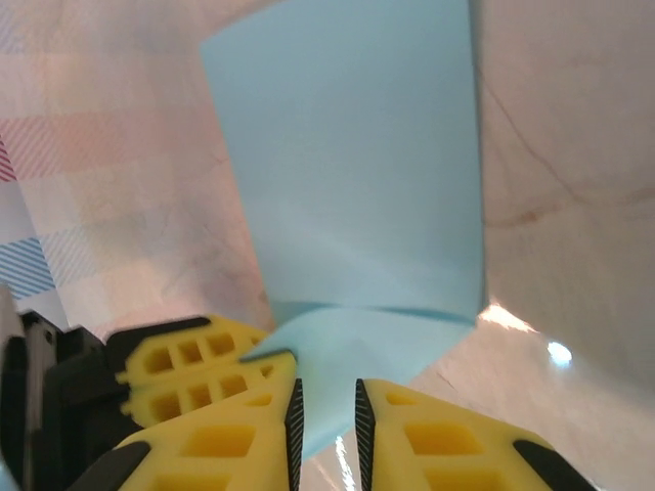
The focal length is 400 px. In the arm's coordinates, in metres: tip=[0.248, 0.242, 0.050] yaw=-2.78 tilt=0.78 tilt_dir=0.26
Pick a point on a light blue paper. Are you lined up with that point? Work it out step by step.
Light blue paper: at (344, 97)
Spot straight below the gripper: (426, 324)
Gap right in the picture ~ -0.032 m
Gap up in the picture ~ 0.063 m
Picture right, in the arm's axes = (cos(yaw), sin(yaw)) = (cos(-2.78), sin(-2.78)) = (-0.935, -0.354)
Picture up, in the arm's axes = (-sin(yaw), cos(yaw)) = (0.354, -0.935)
Move = gap right * picture right + gap up * picture up = -0.032 * (-0.935, -0.354) + 0.063 * (0.354, -0.935) = (0.052, -0.048) m
Target = tip + move = (0.248, 0.242) + (0.052, -0.048) = (0.300, 0.194) m
Length of the move = sqrt(0.052**2 + (-0.048)**2) = 0.071 m
Lined up (within 0.02 m)? 0.071 >= 0.02, so no
